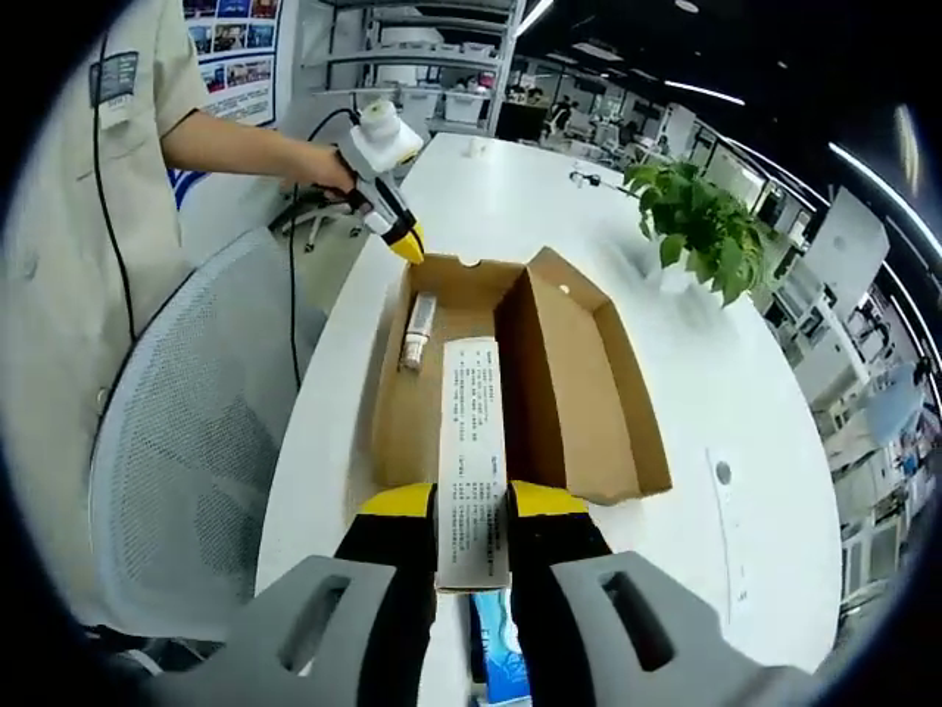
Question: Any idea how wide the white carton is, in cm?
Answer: 2.5 centimeters

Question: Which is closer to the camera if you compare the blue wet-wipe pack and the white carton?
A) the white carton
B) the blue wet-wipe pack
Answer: A

